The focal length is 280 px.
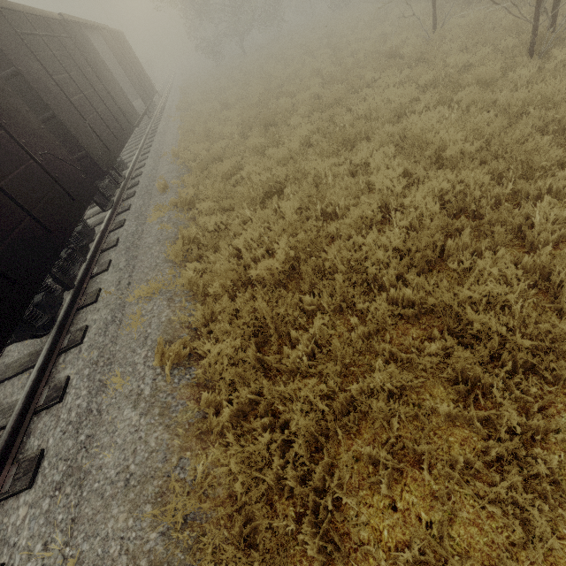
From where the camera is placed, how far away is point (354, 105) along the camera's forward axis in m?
8.84

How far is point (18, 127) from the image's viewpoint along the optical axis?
506cm

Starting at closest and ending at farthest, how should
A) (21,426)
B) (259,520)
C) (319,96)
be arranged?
(259,520) → (21,426) → (319,96)

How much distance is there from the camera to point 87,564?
103 inches

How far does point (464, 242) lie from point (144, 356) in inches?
188

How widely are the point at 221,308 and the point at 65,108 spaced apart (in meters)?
6.88

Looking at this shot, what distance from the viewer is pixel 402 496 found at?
2549 millimetres

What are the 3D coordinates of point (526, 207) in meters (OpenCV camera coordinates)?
(3.28, -1.02, 3.81)

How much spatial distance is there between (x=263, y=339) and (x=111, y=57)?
25.0 metres

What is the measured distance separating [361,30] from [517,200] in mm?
17893

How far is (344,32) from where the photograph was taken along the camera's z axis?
1722 centimetres

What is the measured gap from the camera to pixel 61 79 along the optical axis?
24.6ft

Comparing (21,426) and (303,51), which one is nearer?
(21,426)

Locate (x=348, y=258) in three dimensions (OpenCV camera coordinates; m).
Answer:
(0.97, -0.36, 4.16)

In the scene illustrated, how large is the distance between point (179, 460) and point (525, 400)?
3.56 m

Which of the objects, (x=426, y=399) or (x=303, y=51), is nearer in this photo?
(x=426, y=399)

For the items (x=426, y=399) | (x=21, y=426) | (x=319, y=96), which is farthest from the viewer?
(x=319, y=96)

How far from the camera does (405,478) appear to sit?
2625 millimetres

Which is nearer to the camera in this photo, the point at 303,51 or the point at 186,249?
the point at 186,249

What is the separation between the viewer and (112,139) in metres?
8.93

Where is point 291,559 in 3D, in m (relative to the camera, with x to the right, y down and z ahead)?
(0.08, 2.47, 2.53)

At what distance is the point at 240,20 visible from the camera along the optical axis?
2414cm
